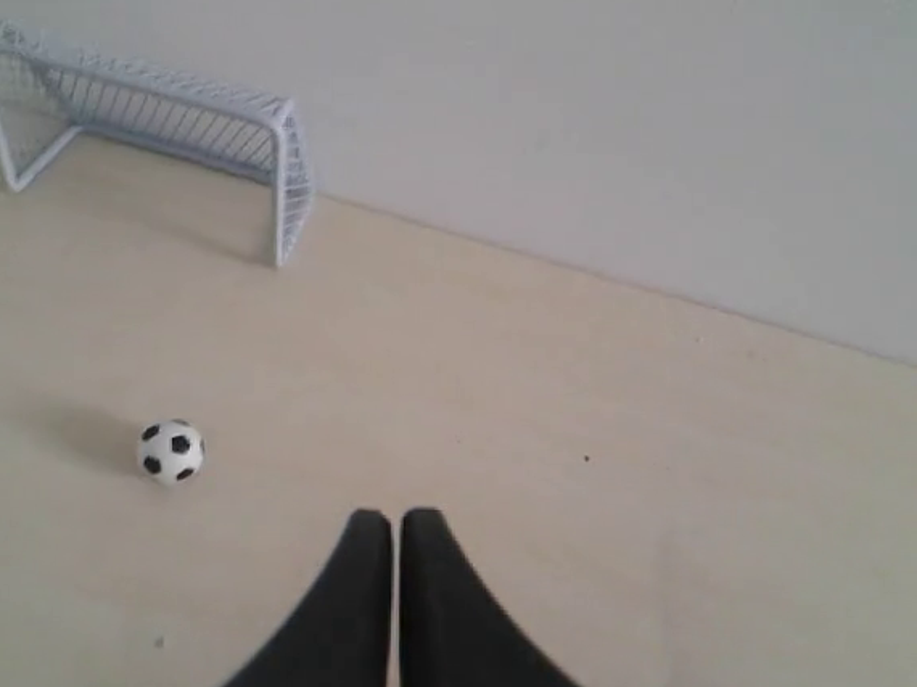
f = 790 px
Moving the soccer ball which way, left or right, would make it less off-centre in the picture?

right

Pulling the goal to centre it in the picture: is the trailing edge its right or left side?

left

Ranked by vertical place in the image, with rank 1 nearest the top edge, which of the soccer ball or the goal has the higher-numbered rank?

the soccer ball

